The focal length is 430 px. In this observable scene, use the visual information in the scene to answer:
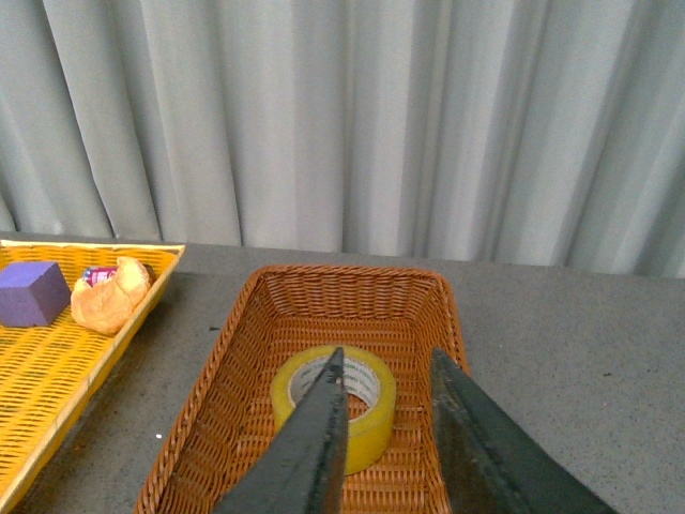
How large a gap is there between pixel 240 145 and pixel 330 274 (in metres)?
0.27

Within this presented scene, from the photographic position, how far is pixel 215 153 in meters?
0.64

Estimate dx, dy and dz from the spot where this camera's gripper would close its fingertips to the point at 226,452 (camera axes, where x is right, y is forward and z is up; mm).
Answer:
(-109, 266, -142)

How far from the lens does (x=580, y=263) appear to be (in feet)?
2.31

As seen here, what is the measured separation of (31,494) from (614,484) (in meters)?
0.49

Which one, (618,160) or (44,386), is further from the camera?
(618,160)

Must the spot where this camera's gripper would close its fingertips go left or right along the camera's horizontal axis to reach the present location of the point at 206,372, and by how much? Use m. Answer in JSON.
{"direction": "left", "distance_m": 0.132}

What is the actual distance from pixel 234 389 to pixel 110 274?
26.0 centimetres

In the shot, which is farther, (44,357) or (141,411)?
(44,357)

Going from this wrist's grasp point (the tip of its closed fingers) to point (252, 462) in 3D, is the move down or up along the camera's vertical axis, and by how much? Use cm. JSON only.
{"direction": "down", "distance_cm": 15.0}

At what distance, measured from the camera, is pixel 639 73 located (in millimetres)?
559

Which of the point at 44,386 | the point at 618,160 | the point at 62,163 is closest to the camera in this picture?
the point at 44,386

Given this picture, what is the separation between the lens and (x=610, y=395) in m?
0.45

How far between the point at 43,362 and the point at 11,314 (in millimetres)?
92

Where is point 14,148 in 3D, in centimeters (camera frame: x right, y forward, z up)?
(-52.1, 66.9, 18.0)

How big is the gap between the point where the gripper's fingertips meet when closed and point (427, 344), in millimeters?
390

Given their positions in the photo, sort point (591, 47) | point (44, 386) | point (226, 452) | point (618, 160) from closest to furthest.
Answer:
point (226, 452), point (44, 386), point (591, 47), point (618, 160)

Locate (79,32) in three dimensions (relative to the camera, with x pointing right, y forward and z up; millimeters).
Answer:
(-343, 549, 299)

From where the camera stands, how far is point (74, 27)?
1.786 ft

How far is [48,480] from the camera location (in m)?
0.36

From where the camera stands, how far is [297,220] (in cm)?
69.0

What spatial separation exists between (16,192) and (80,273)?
259 mm

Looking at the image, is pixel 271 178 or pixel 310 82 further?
pixel 271 178

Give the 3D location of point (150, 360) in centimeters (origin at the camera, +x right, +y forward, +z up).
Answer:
(-22.4, 49.2, -11.4)

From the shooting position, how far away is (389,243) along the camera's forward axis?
70.8 centimetres

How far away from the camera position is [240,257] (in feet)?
2.28

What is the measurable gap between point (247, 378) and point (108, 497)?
5.92 inches
